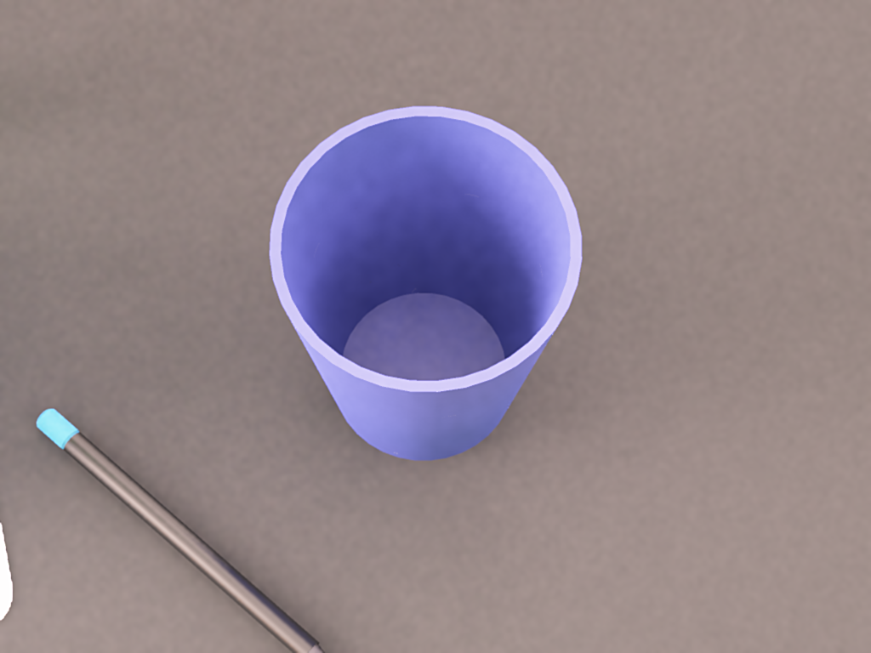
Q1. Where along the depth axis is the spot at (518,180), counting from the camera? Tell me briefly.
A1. Approximately 0.504 m.

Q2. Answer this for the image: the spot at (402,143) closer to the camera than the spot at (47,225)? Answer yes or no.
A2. Yes

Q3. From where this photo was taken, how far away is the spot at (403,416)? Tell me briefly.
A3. Roughly 0.499 m.

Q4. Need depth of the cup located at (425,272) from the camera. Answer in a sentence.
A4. The depth is 0.571 m.

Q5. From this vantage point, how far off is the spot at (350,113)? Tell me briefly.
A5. Somewhere near 0.611 m.

